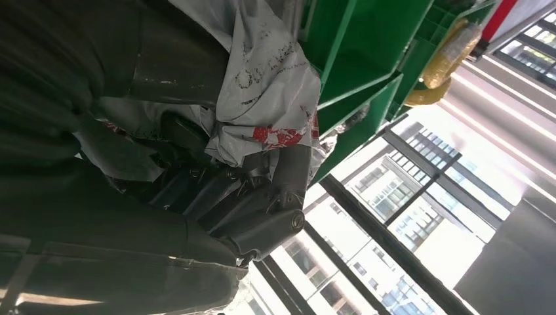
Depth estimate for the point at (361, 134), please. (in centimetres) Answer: Somewhere near 91.7 cm.
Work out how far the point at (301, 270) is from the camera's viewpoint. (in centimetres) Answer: That's 311.6 cm.
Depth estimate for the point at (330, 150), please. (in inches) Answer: 32.0 in from the camera.
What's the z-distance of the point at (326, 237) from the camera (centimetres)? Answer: Its depth is about 337.8 cm.
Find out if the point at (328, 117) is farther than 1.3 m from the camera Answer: no
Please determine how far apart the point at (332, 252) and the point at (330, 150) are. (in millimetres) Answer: I get 2701 mm.
